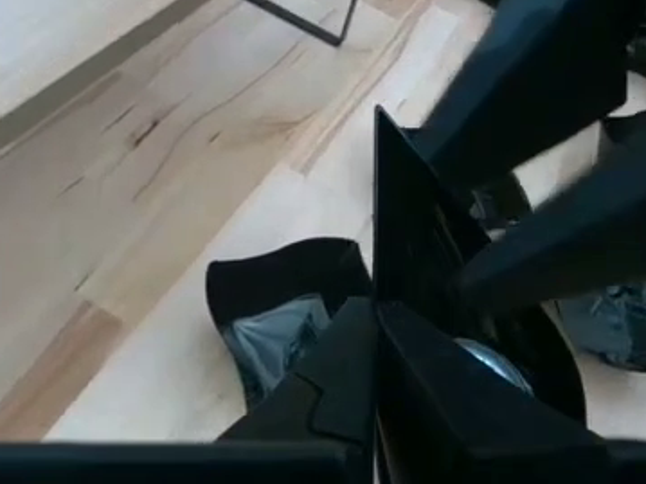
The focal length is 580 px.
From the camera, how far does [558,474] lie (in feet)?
0.135

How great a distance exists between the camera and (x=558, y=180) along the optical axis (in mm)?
442

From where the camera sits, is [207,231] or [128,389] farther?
[207,231]

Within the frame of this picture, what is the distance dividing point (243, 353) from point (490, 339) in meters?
0.194

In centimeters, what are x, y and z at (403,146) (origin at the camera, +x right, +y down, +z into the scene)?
(1.4, -1.7, 10.4)

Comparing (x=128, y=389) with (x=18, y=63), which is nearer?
(x=18, y=63)

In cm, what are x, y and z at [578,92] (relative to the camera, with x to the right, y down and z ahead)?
(5.8, -3.4, 13.0)

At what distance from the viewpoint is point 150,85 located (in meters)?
0.399

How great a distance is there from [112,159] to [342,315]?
29.8 cm

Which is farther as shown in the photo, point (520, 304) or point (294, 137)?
point (294, 137)

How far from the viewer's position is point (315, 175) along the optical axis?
38.8 centimetres

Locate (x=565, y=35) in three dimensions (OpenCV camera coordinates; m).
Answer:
(0.049, -0.042, 0.117)

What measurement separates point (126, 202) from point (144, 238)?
27 mm

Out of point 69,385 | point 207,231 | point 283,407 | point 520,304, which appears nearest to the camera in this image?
point 283,407

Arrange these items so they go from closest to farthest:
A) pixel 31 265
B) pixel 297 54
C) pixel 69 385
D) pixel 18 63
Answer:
pixel 18 63 → pixel 69 385 → pixel 31 265 → pixel 297 54

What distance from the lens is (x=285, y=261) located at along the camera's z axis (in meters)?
0.309

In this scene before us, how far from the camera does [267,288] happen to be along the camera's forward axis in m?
0.312

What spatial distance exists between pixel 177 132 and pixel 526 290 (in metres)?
0.319

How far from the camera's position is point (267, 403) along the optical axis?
0.220 ft

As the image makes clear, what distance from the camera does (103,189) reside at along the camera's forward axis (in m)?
0.342

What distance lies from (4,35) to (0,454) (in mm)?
197

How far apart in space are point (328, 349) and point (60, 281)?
0.858 ft

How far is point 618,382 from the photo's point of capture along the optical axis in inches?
13.80
